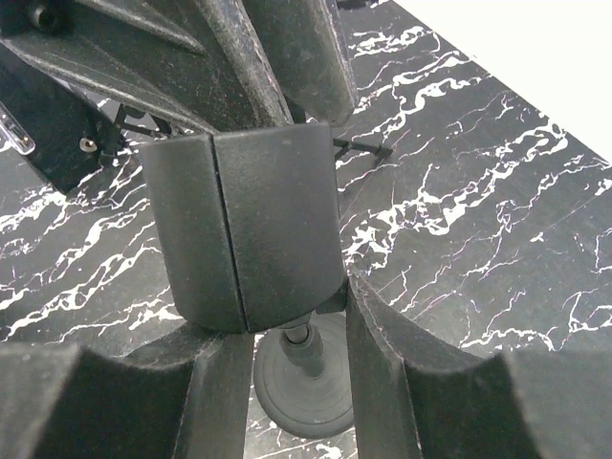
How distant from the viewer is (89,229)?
43.3 cm

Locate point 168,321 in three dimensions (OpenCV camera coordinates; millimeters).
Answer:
(-138, 88, 374)

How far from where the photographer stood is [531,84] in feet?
1.482

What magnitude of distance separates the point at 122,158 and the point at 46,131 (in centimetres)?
8.7

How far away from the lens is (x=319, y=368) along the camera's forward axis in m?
0.327

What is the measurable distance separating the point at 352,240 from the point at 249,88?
31.9 cm

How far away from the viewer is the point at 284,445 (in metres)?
0.316

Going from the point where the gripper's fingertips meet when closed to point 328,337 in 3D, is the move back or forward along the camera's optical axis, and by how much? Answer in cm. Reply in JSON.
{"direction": "forward", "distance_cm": 20.2}

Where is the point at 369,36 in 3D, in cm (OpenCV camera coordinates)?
(9.2, -28.5, 54.1)

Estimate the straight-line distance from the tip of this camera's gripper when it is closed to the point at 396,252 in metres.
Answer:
0.254

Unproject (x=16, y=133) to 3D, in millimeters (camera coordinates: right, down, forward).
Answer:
(-309, -107, 395)

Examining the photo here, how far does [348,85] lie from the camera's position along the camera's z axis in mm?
110

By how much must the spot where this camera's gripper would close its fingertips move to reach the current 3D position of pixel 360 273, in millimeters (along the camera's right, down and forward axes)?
(56, 21, 230)

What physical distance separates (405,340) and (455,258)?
1.053 feet

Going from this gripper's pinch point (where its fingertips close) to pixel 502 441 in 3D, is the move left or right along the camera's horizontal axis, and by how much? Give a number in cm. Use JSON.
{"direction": "right", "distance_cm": 2.1}

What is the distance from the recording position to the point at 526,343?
33.4 cm

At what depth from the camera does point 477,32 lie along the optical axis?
18.93 inches

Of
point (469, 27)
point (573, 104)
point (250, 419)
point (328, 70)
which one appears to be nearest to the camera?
point (328, 70)

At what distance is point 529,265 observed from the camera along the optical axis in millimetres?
367

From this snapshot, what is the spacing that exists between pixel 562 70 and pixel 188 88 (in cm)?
48.3

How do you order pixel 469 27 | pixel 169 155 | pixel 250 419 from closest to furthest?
pixel 169 155, pixel 250 419, pixel 469 27

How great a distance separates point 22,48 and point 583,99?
0.503m

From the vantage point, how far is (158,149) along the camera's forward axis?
0.242ft

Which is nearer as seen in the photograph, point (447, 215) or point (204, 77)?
point (204, 77)

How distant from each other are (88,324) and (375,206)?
1.065ft

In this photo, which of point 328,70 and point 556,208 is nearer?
point 328,70

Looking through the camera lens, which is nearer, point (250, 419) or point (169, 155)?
point (169, 155)
